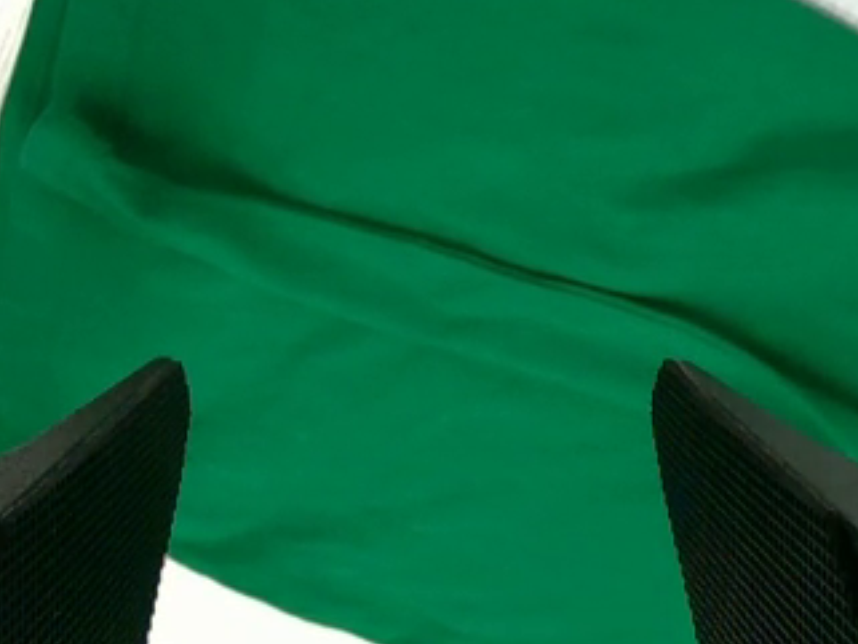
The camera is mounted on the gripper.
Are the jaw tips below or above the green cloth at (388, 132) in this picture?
below
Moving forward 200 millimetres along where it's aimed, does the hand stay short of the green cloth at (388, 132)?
no
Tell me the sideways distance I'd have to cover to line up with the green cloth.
left by 11 millimetres
